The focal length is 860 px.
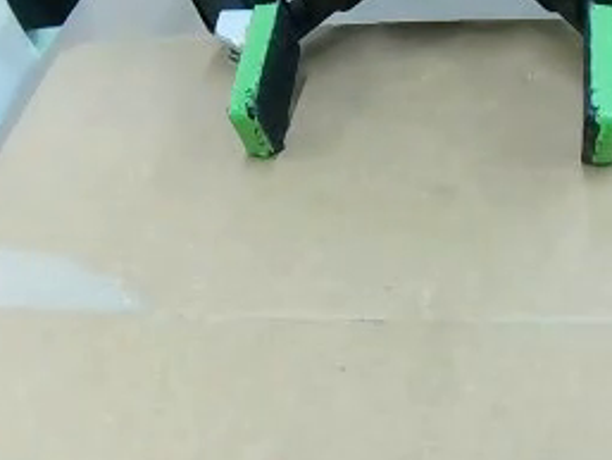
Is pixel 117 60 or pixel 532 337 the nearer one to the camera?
pixel 532 337

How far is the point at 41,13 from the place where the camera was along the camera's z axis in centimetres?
196.3

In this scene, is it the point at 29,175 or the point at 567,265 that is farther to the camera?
the point at 29,175

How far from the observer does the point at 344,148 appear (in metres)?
0.237

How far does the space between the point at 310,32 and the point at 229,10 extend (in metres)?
0.028

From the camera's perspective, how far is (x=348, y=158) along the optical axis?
23.4cm

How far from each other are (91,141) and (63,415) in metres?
0.098

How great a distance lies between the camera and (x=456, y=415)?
0.164 meters

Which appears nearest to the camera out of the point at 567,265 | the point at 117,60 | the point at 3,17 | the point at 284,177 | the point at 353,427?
the point at 353,427

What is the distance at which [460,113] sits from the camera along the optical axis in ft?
0.783

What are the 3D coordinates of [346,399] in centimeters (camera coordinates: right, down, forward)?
(0.8, 3.6, 18.0)

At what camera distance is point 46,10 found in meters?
1.959

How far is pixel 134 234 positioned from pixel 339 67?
83 mm

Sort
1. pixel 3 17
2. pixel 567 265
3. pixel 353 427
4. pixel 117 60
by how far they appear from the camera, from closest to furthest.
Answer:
pixel 353 427, pixel 567 265, pixel 117 60, pixel 3 17

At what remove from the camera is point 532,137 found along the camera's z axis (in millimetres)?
228

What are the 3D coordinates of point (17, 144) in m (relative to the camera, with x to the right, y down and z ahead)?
(-0.093, -0.028, 0.267)

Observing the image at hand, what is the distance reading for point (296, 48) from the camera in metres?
0.250

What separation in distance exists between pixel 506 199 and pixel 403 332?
48 mm

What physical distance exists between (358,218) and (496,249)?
3.7 centimetres

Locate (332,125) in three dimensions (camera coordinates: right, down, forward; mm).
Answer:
(7, -30, 245)

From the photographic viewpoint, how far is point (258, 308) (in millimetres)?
204

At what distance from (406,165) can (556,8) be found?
68 mm

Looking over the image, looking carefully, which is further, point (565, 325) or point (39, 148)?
point (39, 148)
